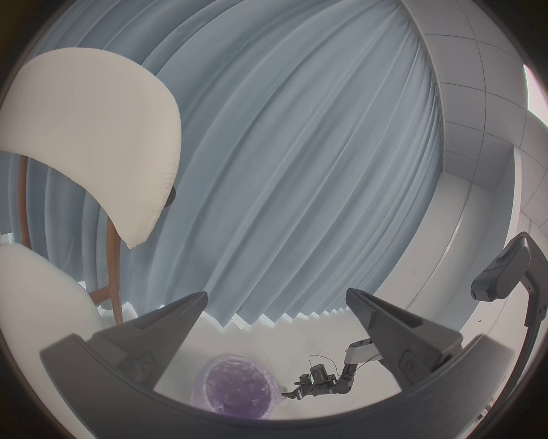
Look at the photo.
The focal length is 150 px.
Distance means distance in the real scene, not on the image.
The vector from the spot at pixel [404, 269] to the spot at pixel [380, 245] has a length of 1.407 metres.
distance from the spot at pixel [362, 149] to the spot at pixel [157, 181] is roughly 0.749 metres
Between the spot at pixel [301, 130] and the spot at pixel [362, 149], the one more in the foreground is the spot at pixel [301, 130].
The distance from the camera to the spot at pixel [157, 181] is 0.095 metres.
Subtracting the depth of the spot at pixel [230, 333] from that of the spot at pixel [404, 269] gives 1.122 metres.
